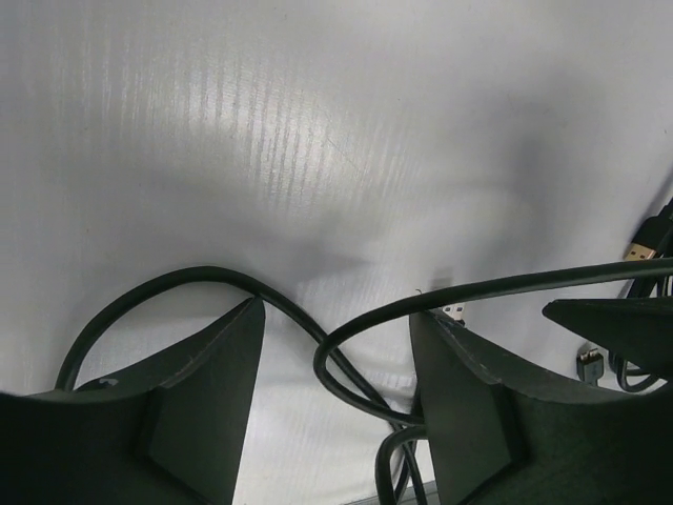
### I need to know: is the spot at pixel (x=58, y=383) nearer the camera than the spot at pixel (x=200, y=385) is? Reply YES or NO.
NO

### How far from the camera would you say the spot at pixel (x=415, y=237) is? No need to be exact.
The camera is 17 cm from the spot at pixel (x=415, y=237).

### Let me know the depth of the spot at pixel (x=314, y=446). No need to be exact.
Its depth is about 19 cm.

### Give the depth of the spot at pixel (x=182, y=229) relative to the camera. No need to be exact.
13 cm or so.

